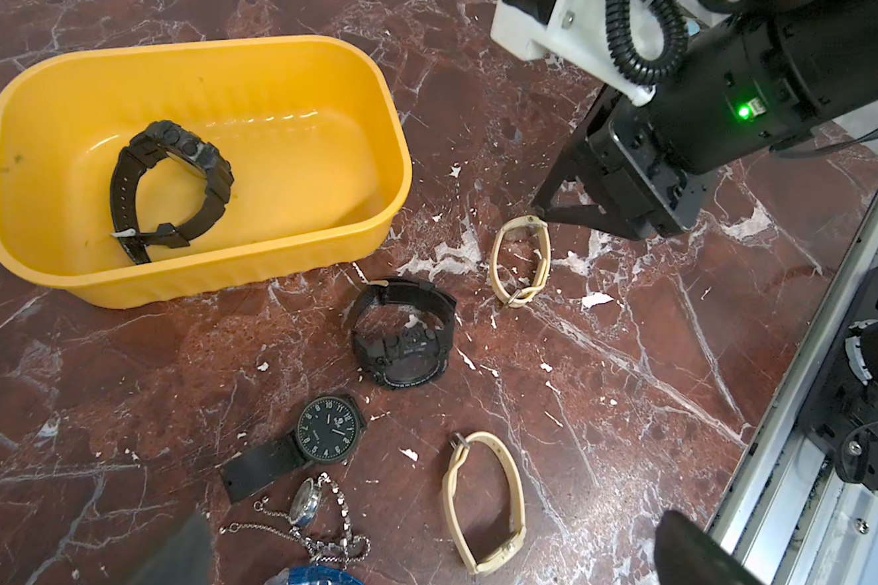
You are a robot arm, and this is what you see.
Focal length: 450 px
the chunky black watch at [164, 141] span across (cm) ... 8.5
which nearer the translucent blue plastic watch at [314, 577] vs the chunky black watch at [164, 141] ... translucent blue plastic watch
